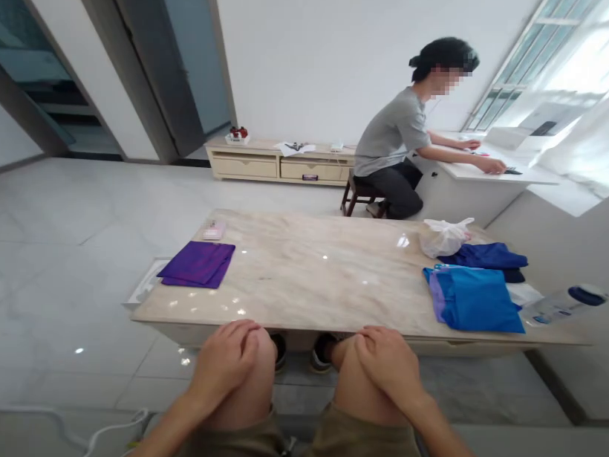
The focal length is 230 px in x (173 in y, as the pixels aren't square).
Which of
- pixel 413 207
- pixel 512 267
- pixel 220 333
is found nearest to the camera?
pixel 220 333

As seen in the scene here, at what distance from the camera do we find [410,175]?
5.070 feet

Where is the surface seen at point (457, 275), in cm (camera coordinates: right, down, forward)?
(48.6, 19.9, 71.4)

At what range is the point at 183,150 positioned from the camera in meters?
3.029

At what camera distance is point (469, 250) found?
88.8 cm

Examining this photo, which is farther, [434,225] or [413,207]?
[413,207]

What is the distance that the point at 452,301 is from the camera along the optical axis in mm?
669

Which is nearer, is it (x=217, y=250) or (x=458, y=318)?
(x=458, y=318)

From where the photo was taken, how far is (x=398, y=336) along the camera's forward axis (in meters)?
0.403

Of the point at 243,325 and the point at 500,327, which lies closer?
the point at 243,325

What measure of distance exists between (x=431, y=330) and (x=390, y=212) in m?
1.172

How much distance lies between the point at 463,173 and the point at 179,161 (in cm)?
315.5

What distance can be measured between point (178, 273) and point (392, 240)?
0.854m

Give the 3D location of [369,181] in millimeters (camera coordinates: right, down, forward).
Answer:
(413, -398, 1496)

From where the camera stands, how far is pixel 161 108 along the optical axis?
2.498 metres

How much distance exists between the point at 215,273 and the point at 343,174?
1.835 meters

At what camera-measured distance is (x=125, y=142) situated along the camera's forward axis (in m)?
2.633

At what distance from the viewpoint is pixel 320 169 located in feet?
7.567

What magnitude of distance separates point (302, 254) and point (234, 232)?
0.326m

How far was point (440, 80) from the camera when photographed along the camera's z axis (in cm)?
119.5

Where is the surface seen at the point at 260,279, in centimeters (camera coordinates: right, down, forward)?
(-15.1, 23.3, 78.0)

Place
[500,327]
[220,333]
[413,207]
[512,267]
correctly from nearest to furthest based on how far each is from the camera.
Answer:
[220,333] < [500,327] < [512,267] < [413,207]

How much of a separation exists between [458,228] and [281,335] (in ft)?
2.820
